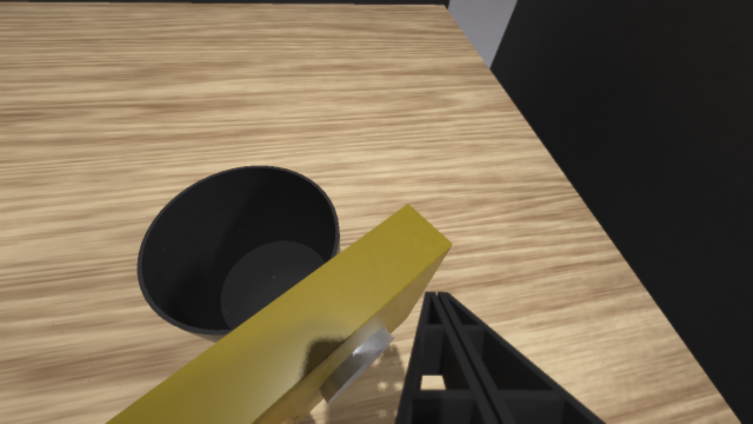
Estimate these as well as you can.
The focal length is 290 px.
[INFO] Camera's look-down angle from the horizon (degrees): 56 deg
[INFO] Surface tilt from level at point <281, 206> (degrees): 86 deg
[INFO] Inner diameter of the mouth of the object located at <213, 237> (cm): 11.1 centimetres
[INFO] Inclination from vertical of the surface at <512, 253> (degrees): 90 deg
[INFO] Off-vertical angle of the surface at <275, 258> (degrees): 90 deg
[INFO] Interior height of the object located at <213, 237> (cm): 9.4 centimetres
